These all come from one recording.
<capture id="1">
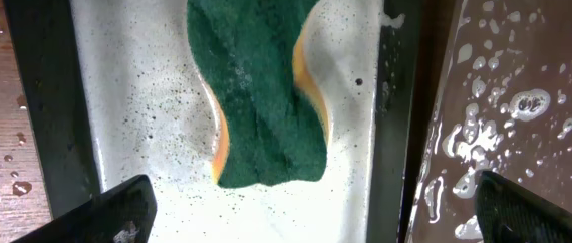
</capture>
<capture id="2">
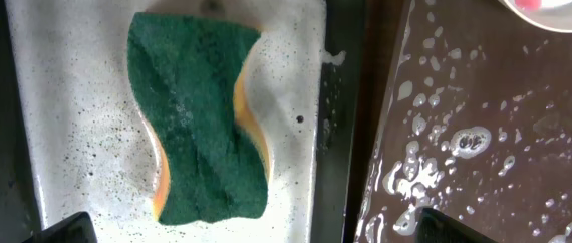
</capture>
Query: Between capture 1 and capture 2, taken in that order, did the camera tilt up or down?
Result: up
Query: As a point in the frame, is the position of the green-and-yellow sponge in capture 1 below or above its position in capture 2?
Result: above
